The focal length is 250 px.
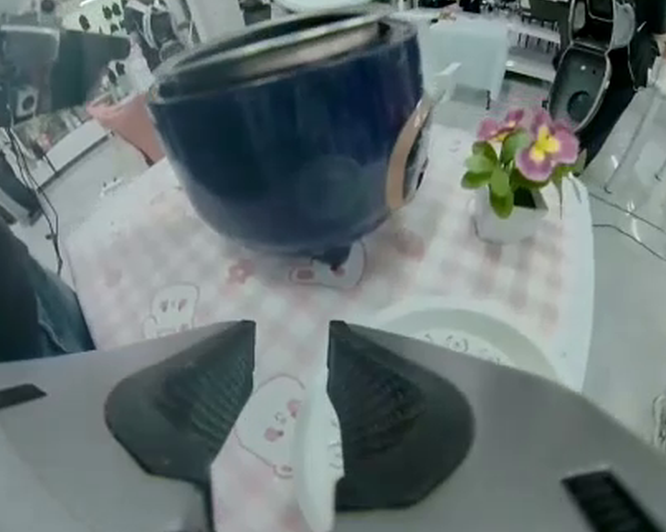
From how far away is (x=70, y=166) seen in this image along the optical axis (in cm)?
227.8

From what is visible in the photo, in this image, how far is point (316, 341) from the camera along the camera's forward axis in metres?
0.257

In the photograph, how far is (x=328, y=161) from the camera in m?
0.157

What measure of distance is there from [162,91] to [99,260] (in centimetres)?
37.4

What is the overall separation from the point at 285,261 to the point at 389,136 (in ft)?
0.642

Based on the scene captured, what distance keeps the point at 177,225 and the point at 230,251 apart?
0.127 meters

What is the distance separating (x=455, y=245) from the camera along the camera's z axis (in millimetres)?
295

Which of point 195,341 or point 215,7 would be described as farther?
point 215,7

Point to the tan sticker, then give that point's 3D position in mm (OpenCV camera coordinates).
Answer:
[397,177], at (54, -70, 195)

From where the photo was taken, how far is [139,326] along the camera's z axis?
0.271 m

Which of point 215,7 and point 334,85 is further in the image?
point 215,7

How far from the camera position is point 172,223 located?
1.181ft

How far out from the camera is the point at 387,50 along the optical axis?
121 mm

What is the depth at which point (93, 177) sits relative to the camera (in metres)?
1.993

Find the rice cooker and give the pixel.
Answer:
(298, 147)

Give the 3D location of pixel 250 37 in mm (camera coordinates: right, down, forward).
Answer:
(-101, -292, 224)

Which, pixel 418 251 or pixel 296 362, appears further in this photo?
pixel 418 251

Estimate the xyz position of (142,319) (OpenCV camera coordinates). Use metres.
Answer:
(-0.241, 0.082, 0.276)

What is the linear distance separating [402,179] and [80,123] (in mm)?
4499
